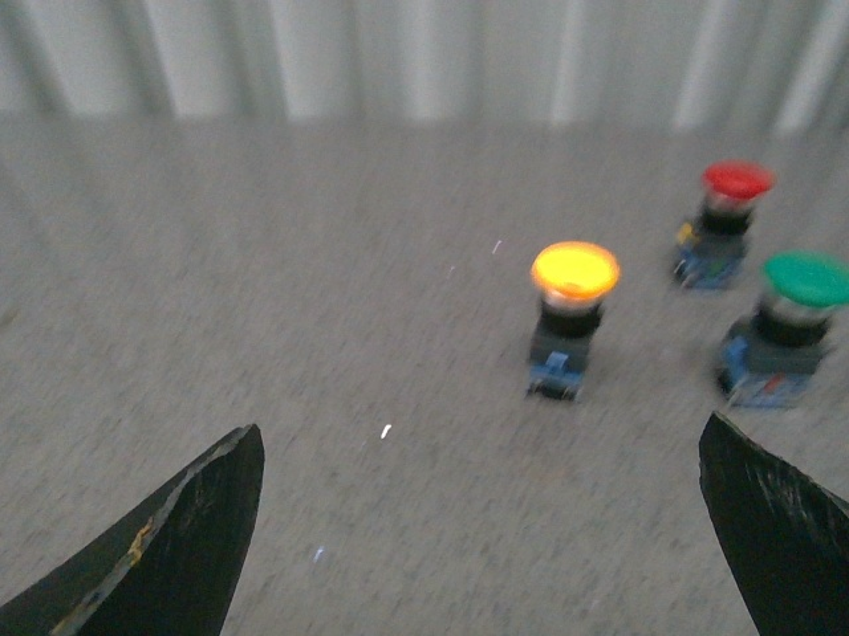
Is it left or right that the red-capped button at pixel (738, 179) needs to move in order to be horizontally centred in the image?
Left

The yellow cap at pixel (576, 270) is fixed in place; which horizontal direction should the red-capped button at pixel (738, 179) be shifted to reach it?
Left

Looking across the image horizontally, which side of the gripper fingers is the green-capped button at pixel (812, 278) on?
Right

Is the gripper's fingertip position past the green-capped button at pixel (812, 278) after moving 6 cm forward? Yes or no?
No

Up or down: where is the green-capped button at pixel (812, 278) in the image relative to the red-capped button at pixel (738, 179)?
Down

